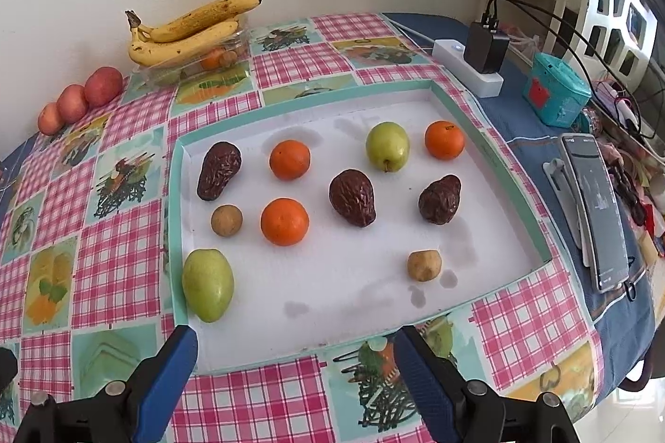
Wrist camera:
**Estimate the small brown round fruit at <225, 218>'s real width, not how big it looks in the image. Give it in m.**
0.025 meters

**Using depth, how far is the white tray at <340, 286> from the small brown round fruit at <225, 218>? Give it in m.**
0.104 meters

